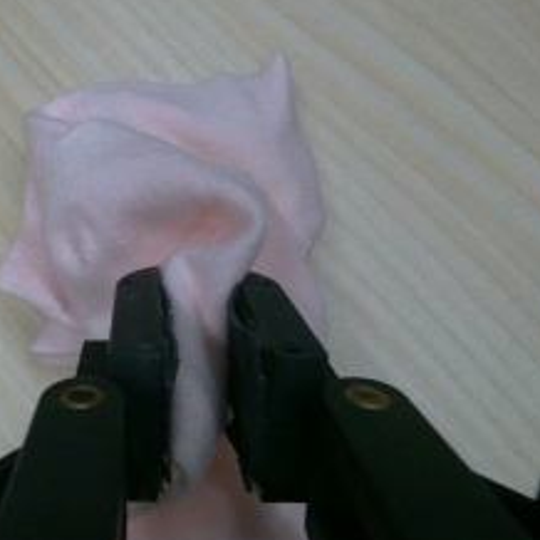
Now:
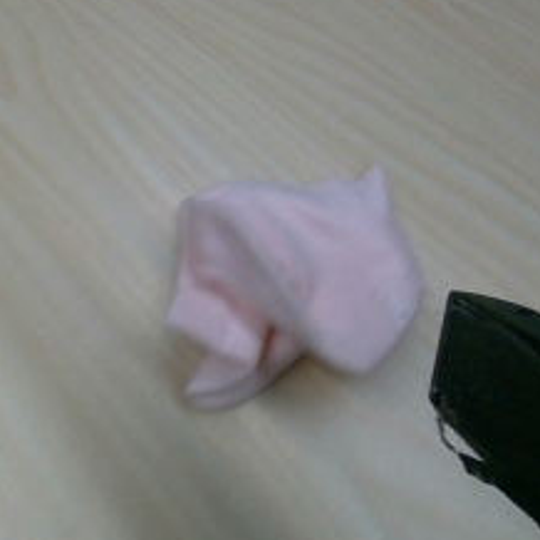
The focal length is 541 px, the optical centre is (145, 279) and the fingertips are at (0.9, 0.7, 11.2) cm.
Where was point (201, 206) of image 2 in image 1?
[42, 121]
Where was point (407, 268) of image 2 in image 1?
[302, 197]
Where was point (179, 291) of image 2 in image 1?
[20, 232]
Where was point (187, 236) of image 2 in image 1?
[31, 162]
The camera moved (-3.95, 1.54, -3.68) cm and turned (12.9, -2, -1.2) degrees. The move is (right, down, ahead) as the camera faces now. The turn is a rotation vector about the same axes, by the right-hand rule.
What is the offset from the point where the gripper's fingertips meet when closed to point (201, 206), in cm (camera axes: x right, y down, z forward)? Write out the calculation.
Same point in image 1: (42, 121)
Lens distortion: small
With the camera's turn undone = (42, 121) rotated by (-12.9, 2, 1.2) degrees = (67, 246)
Shift in x = 67 - 201 = -134 px
Pixels from centre = 67 - 145 = -78 px
Depth = (focal length · move right - pixels from centre · move ahead) / shift = (541 · (-3.95) - (-78) · (-3.68)) / (-134) = (-2136.95 - 287.04) / (-134) = -2423.99 / (-134) = 18.1 cm
Right of the camera = (x - centre x) · depth / focal length = (201 - 145) · 18.1 / 541 = 1.9 cm
Down from the camera = (y - centre y) · depth / focal length = (206 - 279) · 18.1 / 541 = -2.4 cm
From the fingertips = (right, down, depth) - fingertips = (1.9, -2.4, 18.1) - (0.9, 0.7, 11.2) = (1.0, -3.1, 6.9) cm
Between the fingers? no
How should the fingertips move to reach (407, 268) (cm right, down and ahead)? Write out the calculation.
Same point in image 1: (302, 197)
Lens distortion: small
With the camera's turn undone = (302, 197) rotated by (-12.9, 2, 1.2) degrees = (322, 323)
Shift in x = 322 - 407 = -85 px
Pixels from centre = 322 - 145 = 177 px
Depth = (focal length · move right - pixels from centre · move ahead) / shift = (541 · (-3.95) - 177 · (-3.68)) / (-85) = (-2136.95 - (-651.36)) / (-85) = -1485.59 / (-85) = 17.5 cm
Right of the camera = (x - centre x) · depth / focal length = (407 - 145) · 17.5 / 541 = 8.5 cm
Down from the camera = (y - centre y) · depth / focal length = (268 - 279) · 17.5 / 541 = -0.4 cm
From the fingertips = (right, down, depth) - fingertips = (8.5, -0.4, 17.5) - (0.9, 0.7, 11.2) = (7.6, -1.1, 6.3) cm
Between the fingers? no
